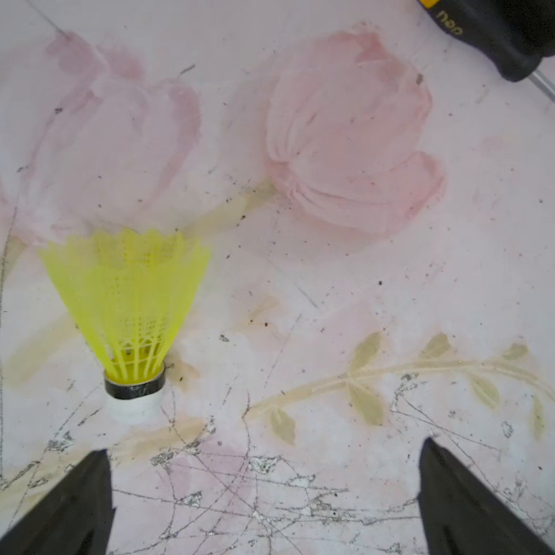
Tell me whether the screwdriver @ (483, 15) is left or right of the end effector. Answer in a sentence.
To bring the tool in line with the screwdriver @ (483, 15), nudge it right.
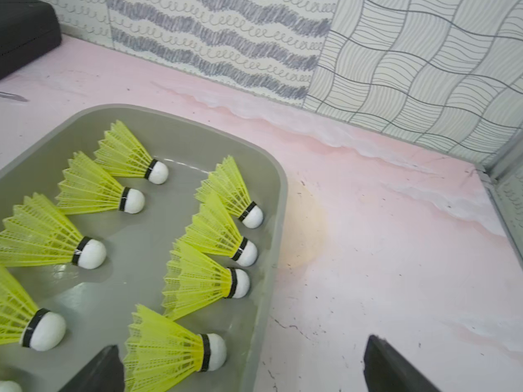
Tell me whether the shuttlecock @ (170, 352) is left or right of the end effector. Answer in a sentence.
To bring the tool in line with the shuttlecock @ (170, 352), nudge it left.
